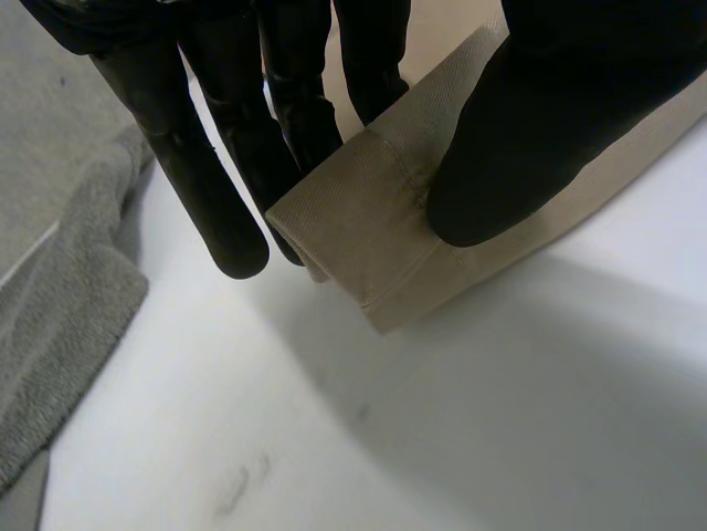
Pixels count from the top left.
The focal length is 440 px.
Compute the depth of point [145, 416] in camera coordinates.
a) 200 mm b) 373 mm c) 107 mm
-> a)
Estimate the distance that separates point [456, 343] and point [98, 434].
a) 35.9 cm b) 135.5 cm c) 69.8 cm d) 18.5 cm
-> d)
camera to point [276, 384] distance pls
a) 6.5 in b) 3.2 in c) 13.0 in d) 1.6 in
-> a)
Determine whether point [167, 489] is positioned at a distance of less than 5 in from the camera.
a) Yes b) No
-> b)
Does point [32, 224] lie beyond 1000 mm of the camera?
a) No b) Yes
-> a)
